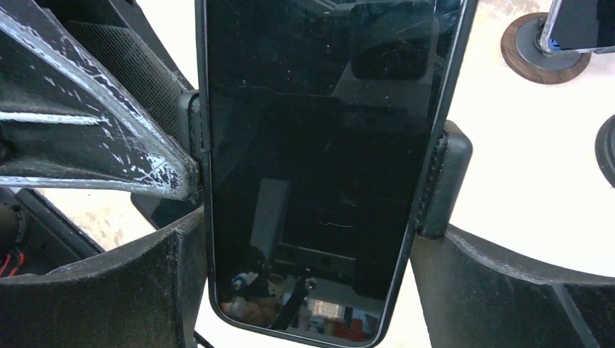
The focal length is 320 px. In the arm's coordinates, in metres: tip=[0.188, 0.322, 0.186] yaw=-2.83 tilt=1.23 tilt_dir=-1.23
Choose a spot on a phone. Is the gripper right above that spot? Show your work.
Phone: at (327, 81)
Going straight down, the gripper lands at: (310, 211)
Error right in the picture ≈ 0.012 m
Error up in the picture ≈ 0.021 m
Picture right, in the arm's axes = (cos(yaw), sin(yaw)) = (cos(-2.83), sin(-2.83)) = (-0.952, -0.307)
Picture up, in the arm's axes = (-sin(yaw), cos(yaw)) = (0.307, -0.952)
Move = error right * picture right + error up * picture up = 0.012 * (-0.952, -0.307) + 0.021 * (0.307, -0.952) = (-0.005, -0.024) m
Target = tip + move = (0.188, 0.322) + (-0.005, -0.024) = (0.183, 0.298) m
Distance to move = sqrt((-0.005)^2 + (-0.024)^2) = 0.025 m
Lined up (within 0.02 m)? 0.025 >= 0.02, so no
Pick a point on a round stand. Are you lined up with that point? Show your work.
Round stand: at (547, 70)
Going straight down, the gripper lands at: (310, 211)
Error right in the picture ≈ 0.244 m
Error up in the picture ≈ 0.188 m
Picture right, in the arm's axes = (cos(yaw), sin(yaw)) = (cos(-2.83), sin(-2.83)) = (-0.952, -0.307)
Picture up, in the arm's axes = (-sin(yaw), cos(yaw)) = (0.307, -0.952)
Move = error right * picture right + error up * picture up = 0.244 * (-0.952, -0.307) + 0.188 * (0.307, -0.952) = (-0.175, -0.254) m
Target = tip + move = (0.188, 0.322) + (-0.175, -0.254) = (0.013, 0.068) m
Distance to move = sqrt((-0.175)^2 + (-0.254)^2) = 0.308 m
Lined up (within 0.02 m)? 0.308 >= 0.02, so no
